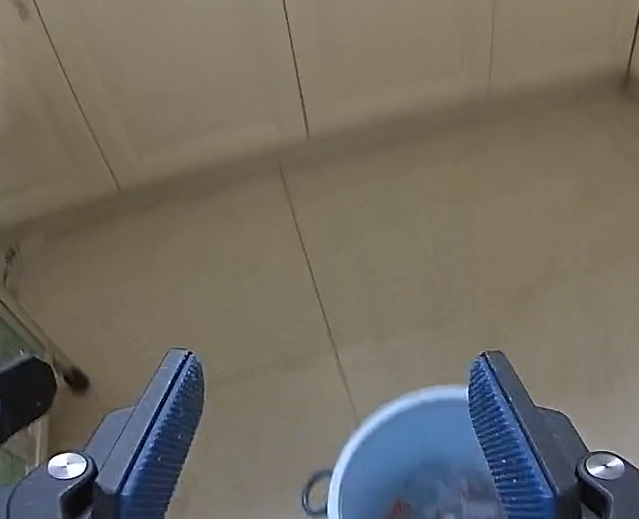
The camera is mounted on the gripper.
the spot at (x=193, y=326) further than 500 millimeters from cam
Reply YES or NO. YES
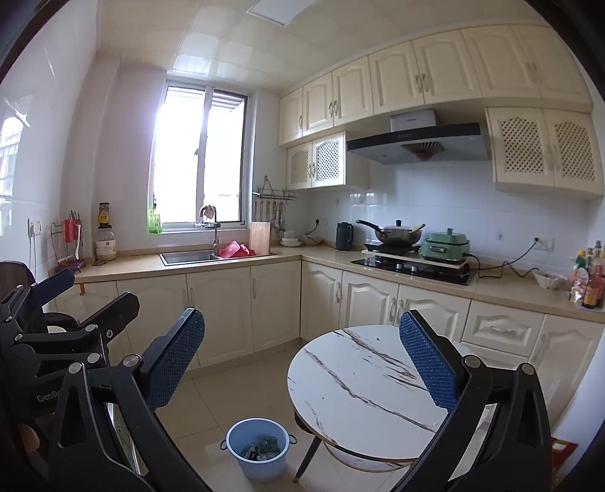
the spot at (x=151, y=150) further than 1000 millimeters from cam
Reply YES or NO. YES
